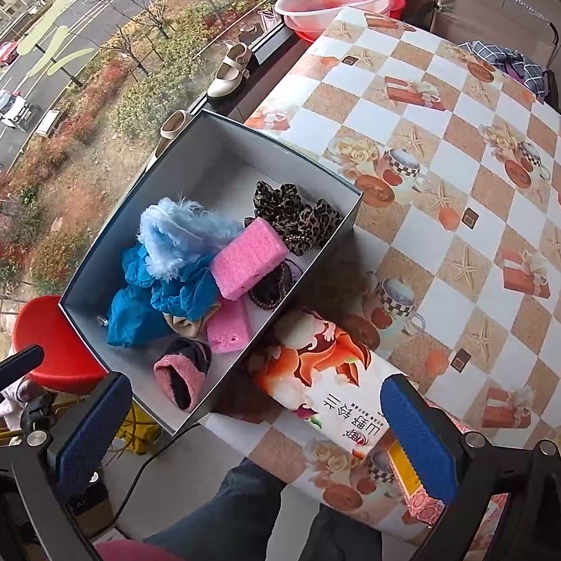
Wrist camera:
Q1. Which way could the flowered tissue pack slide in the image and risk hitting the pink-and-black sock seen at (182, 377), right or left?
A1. left

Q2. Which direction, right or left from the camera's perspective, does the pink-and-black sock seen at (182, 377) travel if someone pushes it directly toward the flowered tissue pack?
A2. right

